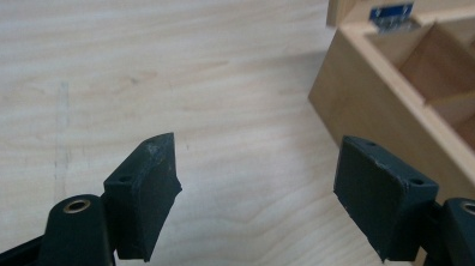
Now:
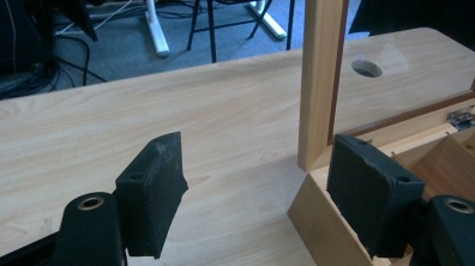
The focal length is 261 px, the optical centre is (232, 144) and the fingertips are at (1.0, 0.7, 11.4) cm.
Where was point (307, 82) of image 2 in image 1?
out of view
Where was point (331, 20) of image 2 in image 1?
out of view
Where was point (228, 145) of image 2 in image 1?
[250, 38]
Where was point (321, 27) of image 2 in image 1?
out of view
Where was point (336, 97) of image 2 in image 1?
out of view
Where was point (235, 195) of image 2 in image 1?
[255, 78]
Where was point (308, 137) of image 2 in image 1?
out of view
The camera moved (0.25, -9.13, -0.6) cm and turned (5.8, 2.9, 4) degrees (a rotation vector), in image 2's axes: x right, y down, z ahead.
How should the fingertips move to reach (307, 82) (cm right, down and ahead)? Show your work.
In image 1: out of view, so can't triangulate
Depth by eye ≈ 17.4 cm
Right of the camera = (x − centre x) × depth ÷ focal length = (307 − 232) × 17.4 ÷ 261 = 5.0 cm
Down from the camera = (y − centre y) × depth ÷ focal length = (82 − 144) × 17.4 ÷ 261 = -4.1 cm
Offset = (right, down, depth) − fingertips = (5.0, -4.1, 17.4) − (1.0, 0.7, 11.4) = (4.0, -4.8, 6.0) cm
If I closed now, would that point be between the fingertips? no
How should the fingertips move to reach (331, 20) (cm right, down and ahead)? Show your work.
In image 1: out of view, so can't triangulate
Depth by eye ≈ 15.9 cm
Right of the camera = (x − centre x) × depth ÷ focal length = (331 − 232) × 15.9 ÷ 261 = 6.0 cm
Down from the camera = (y − centre y) × depth ÷ focal length = (20 − 144) × 15.9 ÷ 261 = -7.6 cm
Offset = (right, down, depth) − fingertips = (6.0, -7.6, 15.9) − (1.0, 0.7, 11.4) = (5.0, -8.3, 4.5) cm
If I closed now, would that point be between the fingertips? no
